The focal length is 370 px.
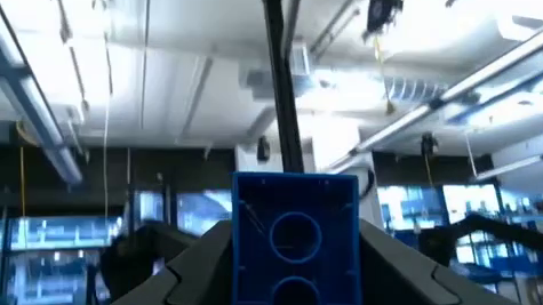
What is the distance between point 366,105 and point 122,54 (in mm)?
2502

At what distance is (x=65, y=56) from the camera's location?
3111 millimetres

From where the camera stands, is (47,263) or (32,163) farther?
(32,163)

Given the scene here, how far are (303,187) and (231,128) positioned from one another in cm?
466.7

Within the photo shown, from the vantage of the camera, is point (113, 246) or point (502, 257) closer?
point (113, 246)

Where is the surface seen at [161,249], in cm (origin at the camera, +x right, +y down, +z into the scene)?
(-15.8, 13.9, 51.8)

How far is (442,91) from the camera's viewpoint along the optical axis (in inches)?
134.35

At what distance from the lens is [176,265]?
0.239 ft

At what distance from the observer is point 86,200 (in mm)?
4407

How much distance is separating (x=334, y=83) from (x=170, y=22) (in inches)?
60.23

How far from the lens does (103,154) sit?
4.695 m

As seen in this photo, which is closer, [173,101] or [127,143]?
[173,101]

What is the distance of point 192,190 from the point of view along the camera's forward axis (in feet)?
15.758

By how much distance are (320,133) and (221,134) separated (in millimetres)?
1279

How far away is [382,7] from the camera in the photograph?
279.1cm

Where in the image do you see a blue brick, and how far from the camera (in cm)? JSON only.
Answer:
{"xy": [297, 273], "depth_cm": 8.7}

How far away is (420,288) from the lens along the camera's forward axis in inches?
2.55

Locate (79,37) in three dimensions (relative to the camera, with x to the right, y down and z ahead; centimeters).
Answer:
(-152.6, -91.5, 292.0)
